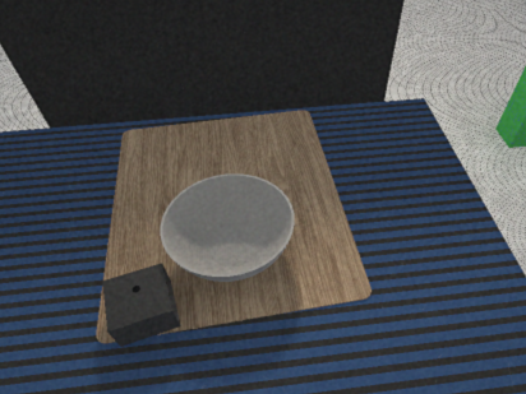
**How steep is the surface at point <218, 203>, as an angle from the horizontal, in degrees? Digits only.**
53

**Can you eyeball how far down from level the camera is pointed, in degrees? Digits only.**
47

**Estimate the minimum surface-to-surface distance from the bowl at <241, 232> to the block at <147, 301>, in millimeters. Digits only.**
13

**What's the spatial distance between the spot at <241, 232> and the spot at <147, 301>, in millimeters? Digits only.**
151

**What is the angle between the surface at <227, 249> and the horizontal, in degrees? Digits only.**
0

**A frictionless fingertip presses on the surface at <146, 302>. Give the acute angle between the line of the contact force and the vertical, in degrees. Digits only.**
0

